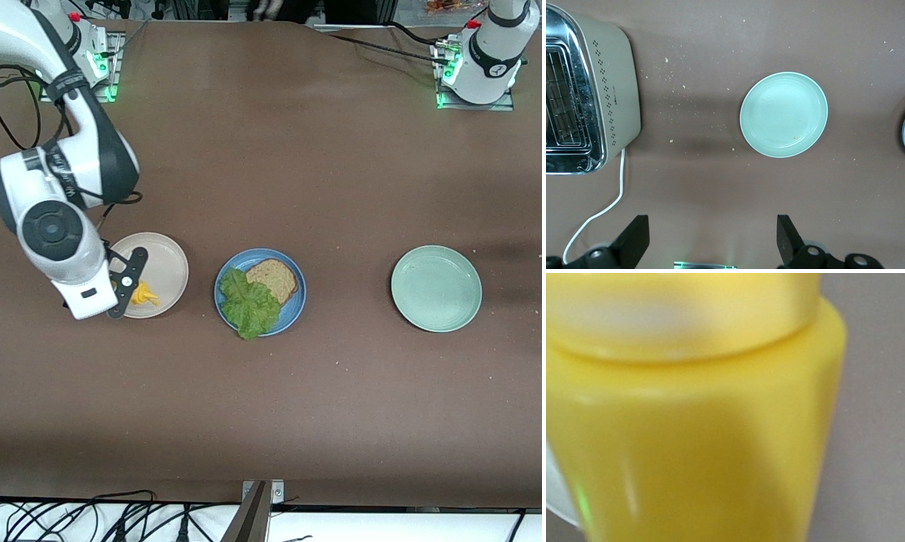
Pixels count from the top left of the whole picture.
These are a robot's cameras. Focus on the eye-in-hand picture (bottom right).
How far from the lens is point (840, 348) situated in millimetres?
279

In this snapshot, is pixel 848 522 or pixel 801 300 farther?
pixel 848 522

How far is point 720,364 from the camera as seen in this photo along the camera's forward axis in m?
0.196

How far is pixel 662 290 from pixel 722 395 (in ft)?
0.142

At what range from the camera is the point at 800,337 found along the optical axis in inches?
10.49

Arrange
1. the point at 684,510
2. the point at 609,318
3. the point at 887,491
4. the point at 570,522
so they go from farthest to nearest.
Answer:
the point at 570,522 > the point at 887,491 > the point at 609,318 > the point at 684,510

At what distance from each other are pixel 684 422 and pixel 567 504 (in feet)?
0.803

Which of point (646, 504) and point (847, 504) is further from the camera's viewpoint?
point (847, 504)

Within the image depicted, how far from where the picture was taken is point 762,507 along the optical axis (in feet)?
0.598

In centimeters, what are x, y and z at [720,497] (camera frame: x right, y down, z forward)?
(-0.1, 1.7, 8.4)

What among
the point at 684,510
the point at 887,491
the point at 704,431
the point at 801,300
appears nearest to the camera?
the point at 684,510

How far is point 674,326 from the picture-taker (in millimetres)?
171

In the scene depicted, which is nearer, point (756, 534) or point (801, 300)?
point (756, 534)

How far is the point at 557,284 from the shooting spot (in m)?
0.177

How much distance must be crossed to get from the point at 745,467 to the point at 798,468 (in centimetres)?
13.3

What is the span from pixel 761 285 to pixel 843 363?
104 mm

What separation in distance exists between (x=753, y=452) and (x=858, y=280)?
16.8cm

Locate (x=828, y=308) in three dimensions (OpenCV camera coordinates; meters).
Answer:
(0.063, -0.059, 0.277)

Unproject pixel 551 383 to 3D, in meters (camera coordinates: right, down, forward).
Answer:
(-0.053, -0.007, 0.146)

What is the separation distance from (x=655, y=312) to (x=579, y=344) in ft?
0.093

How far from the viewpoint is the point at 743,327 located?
0.646ft

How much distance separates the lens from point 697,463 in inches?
3.42

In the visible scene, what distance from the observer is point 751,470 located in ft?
0.405
